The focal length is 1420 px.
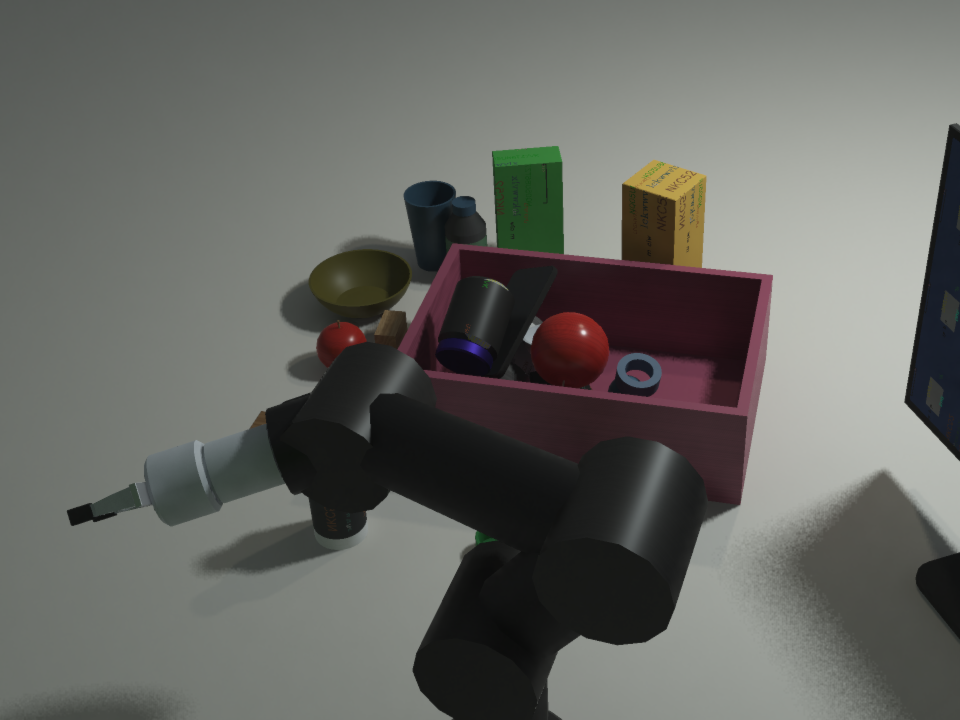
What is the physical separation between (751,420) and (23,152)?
128.1 cm

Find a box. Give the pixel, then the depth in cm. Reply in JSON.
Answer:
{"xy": [529, 199], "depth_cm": 178.2}

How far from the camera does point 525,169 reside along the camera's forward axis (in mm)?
1756

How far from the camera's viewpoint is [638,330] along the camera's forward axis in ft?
5.553

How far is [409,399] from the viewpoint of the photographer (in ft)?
3.804

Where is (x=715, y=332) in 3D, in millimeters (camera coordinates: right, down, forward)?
(277, -32, 1665)

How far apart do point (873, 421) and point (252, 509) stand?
692 millimetres

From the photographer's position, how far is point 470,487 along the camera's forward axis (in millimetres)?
1054

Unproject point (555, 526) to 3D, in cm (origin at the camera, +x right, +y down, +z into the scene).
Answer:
(5.2, 11.5, 97.5)

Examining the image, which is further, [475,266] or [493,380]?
[475,266]

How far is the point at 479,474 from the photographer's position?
105.1cm

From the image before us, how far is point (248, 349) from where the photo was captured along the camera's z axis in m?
1.754

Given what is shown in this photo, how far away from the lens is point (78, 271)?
6.298 feet

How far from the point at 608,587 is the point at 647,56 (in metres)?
1.570

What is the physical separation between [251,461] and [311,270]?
0.748 metres

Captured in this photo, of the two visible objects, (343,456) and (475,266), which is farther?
(475,266)

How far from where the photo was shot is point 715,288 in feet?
5.344

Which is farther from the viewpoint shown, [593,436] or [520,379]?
[520,379]
